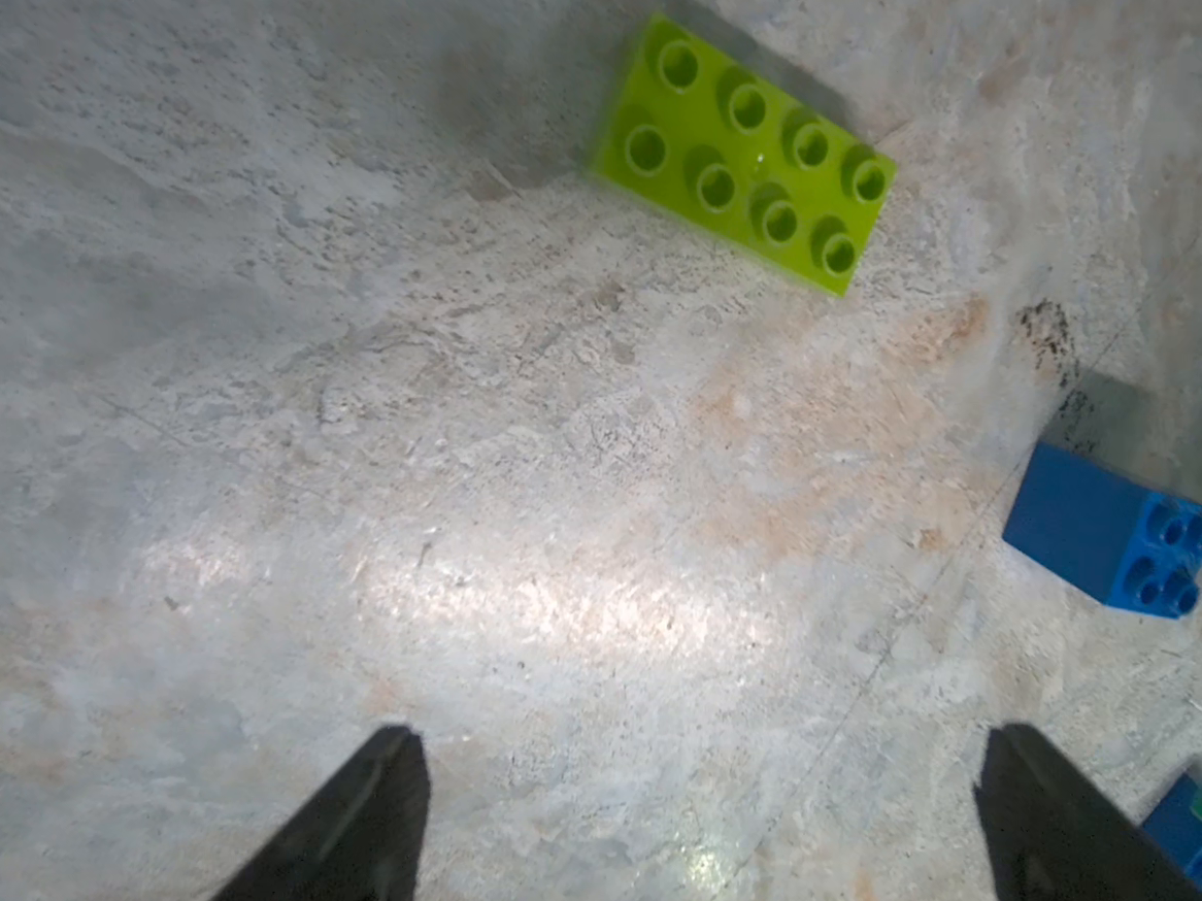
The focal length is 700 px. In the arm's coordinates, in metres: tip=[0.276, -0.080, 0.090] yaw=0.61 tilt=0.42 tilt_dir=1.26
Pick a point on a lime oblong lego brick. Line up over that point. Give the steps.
Lime oblong lego brick: pixel (711, 144)
Spot straight below the gripper: (591, 500)
Offset right in the picture ≈ 0.025 m
Offset up in the picture ≈ 0.079 m
Picture right, in the arm's axes = (cos(yaw), sin(yaw)) = (cos(0.61), sin(0.61)) = (0.820, 0.573)
Picture up, in the arm's axes = (-sin(yaw), cos(yaw)) = (-0.573, 0.820)
Move = offset right × picture right + offset up × picture up = 0.025 × (0.820, 0.573) + 0.079 × (-0.573, 0.820) = (-0.025, 0.079) m
Target = tip + move = (0.276, -0.080) + (-0.025, 0.079) = (0.251, -0.001) m
Length of the move = √((-0.025)² + 0.079²) = 0.083 m
Lined up before the move (within 0.02 m)? 0.083 ≥ 0.02, so no
